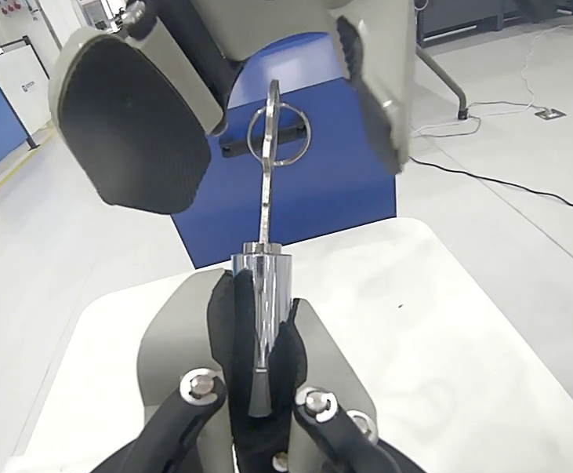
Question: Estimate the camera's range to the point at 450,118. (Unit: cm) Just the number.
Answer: 249.1

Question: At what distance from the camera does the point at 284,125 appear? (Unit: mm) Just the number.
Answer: 622

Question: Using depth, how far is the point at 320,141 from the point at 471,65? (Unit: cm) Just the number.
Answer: 320.4

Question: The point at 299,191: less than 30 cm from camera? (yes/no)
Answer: no

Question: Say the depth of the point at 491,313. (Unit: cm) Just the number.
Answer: 43.9

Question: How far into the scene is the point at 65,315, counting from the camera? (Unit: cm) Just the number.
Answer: 164.9

